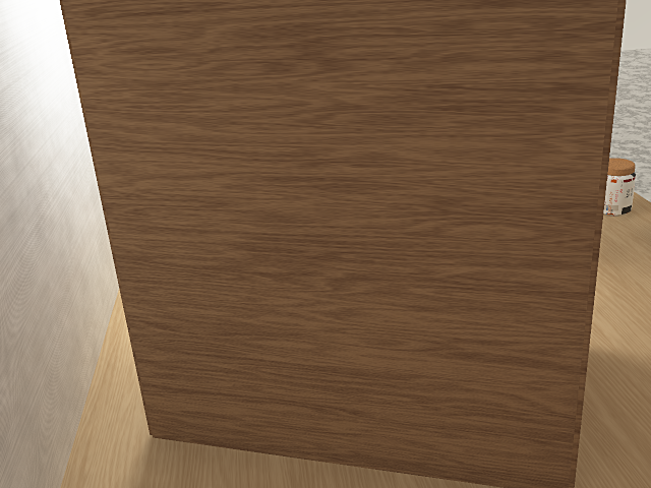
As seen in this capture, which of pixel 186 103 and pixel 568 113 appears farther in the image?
pixel 186 103

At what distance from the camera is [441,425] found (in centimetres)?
71.2

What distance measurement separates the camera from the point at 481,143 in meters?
0.58

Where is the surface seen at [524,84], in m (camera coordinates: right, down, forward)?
(0.155, -0.124, 0.554)

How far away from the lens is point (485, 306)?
64.3 cm

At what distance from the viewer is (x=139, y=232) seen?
71.3 centimetres

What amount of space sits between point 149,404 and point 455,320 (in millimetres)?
372

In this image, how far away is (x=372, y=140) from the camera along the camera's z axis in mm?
607

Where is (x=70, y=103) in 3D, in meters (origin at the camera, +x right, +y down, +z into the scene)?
(-0.357, -0.197, 0.998)

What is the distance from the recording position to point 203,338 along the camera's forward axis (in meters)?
0.75

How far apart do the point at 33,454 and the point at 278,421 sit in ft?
0.81

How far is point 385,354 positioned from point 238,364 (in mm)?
161

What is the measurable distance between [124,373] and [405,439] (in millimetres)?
418

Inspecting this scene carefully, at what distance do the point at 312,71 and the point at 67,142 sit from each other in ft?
1.62

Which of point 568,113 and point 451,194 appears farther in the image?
point 451,194

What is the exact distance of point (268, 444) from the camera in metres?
0.79

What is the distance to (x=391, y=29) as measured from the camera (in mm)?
564

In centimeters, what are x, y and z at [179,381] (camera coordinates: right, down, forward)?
(-16.0, 15.2, 78.3)

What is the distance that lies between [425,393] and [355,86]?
309 mm

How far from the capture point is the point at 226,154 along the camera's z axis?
0.65 metres
